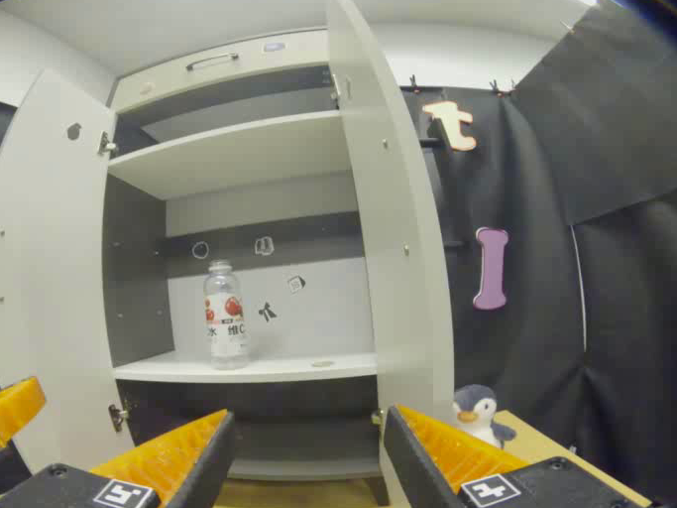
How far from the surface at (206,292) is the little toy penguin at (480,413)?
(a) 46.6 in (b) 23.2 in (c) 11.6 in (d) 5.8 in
b
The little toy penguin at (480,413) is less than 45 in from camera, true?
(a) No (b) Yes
b
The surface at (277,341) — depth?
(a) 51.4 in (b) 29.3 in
b
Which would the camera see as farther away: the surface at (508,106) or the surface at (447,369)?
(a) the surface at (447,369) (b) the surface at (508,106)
b
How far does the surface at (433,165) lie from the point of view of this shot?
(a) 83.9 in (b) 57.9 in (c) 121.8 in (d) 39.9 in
d
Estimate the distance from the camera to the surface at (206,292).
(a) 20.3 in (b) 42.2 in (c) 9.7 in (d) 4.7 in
a
